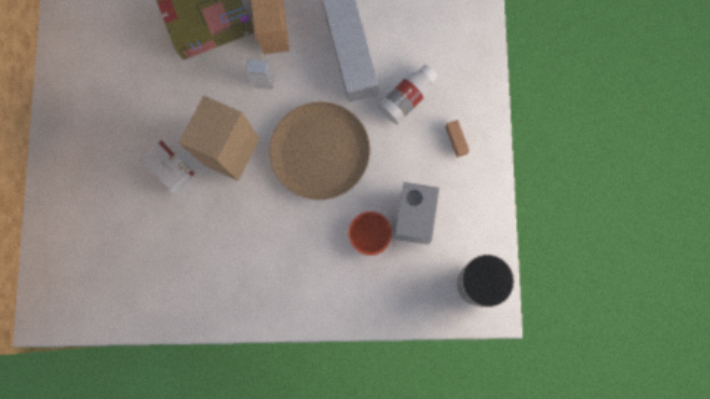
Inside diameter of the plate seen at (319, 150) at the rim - 6 in
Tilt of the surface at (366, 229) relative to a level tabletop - 0 deg
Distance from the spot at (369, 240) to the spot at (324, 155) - 6 in
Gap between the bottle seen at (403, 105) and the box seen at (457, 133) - 2 in
